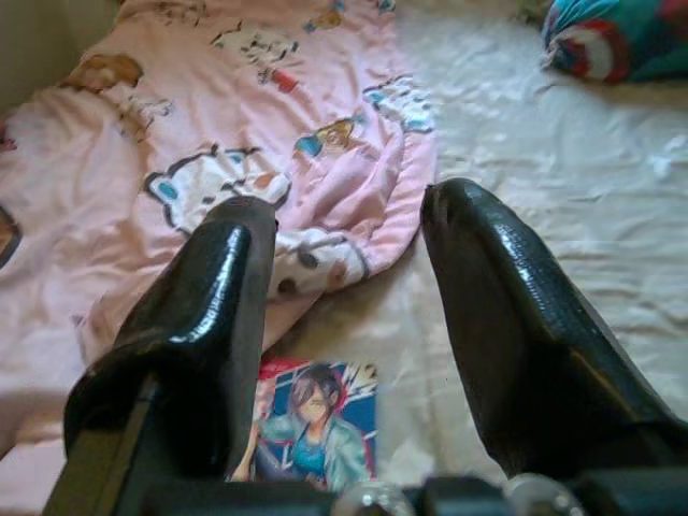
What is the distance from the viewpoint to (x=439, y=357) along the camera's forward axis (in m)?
0.427

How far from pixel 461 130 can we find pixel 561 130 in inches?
6.94

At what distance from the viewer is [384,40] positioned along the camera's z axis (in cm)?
94.2

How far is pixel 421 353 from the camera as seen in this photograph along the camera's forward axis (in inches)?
16.87

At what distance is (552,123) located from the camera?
0.752m

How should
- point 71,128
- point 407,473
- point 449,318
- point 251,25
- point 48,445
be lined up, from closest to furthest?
point 449,318, point 48,445, point 407,473, point 71,128, point 251,25

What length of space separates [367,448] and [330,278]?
0.154 meters

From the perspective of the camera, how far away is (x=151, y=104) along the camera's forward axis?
0.689m

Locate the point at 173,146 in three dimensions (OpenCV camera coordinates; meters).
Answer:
(-0.239, -0.151, 0.616)

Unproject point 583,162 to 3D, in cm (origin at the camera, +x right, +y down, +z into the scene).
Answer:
(38.5, -14.1, 67.4)

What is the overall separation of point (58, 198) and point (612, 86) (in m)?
0.974

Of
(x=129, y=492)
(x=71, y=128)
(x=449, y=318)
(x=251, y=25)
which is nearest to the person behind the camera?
(x=129, y=492)

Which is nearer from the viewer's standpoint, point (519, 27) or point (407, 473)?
point (407, 473)

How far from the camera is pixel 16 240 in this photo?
0.488 metres

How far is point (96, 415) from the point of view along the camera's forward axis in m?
0.061

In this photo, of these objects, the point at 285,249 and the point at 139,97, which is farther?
the point at 139,97

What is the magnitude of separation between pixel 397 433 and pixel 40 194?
1.687 feet

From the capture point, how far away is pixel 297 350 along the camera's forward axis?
0.419 m

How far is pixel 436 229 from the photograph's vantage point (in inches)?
3.62

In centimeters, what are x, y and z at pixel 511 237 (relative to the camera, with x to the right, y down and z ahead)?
(2.7, -0.2, 6.8)

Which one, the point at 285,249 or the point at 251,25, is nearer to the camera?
the point at 285,249

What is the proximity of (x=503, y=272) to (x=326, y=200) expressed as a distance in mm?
476

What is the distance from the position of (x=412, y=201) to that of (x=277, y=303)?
0.251 metres
